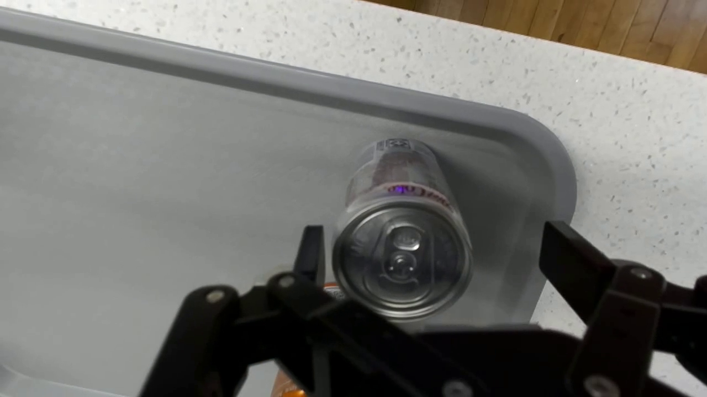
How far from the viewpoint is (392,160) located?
18.8 cm

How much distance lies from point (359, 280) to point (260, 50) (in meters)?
0.154

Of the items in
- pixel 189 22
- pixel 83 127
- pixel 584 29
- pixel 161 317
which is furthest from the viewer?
pixel 584 29

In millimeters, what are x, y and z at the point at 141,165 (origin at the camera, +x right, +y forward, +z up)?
(-140, 261, 18)

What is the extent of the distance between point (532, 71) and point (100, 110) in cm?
26.1

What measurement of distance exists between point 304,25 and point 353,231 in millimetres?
140

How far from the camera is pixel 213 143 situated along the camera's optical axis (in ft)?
0.830

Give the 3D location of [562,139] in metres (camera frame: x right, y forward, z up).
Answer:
(0.123, 0.241, 0.032)

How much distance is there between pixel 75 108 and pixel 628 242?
360mm

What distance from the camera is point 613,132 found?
238 millimetres

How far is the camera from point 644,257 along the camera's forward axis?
0.263 meters

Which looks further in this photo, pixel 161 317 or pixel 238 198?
pixel 161 317

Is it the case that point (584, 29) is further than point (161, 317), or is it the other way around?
point (584, 29)

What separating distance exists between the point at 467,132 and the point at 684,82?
0.398ft

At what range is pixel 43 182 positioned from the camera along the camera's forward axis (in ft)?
0.884

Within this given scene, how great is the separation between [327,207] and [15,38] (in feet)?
0.693

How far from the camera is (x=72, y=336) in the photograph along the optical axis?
31.2 cm

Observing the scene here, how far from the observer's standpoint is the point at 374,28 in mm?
227

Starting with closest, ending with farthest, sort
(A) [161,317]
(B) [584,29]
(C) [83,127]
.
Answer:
(C) [83,127]
(A) [161,317]
(B) [584,29]

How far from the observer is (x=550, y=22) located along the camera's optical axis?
3.279ft

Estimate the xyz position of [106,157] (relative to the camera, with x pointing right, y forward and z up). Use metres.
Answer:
(-0.162, 0.261, 0.024)

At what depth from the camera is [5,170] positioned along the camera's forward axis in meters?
0.268

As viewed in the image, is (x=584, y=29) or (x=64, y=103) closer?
(x=64, y=103)
